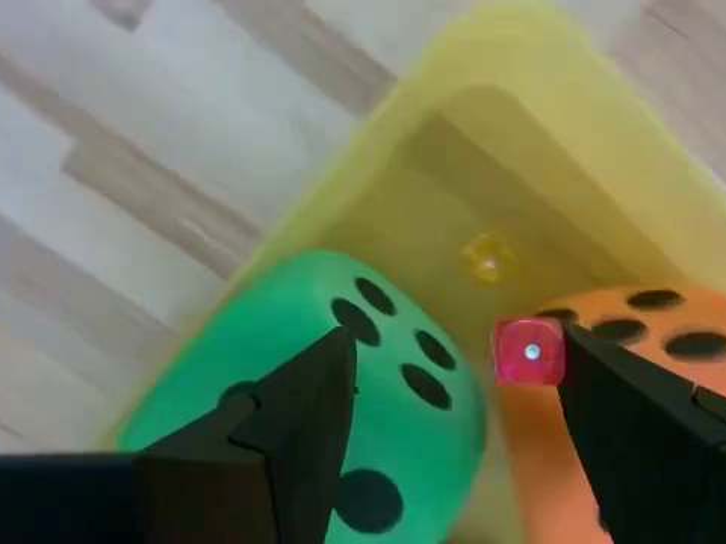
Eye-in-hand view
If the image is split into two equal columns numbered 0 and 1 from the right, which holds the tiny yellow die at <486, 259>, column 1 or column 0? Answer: column 0
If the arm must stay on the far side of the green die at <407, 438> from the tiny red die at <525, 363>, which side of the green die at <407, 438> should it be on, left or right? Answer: left
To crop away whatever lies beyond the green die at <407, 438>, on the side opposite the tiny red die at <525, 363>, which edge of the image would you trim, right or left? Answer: left
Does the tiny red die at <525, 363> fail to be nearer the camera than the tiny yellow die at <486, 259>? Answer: no
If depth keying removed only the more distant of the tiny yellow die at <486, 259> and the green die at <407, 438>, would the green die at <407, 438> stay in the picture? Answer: yes
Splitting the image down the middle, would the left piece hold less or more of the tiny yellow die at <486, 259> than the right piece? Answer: less
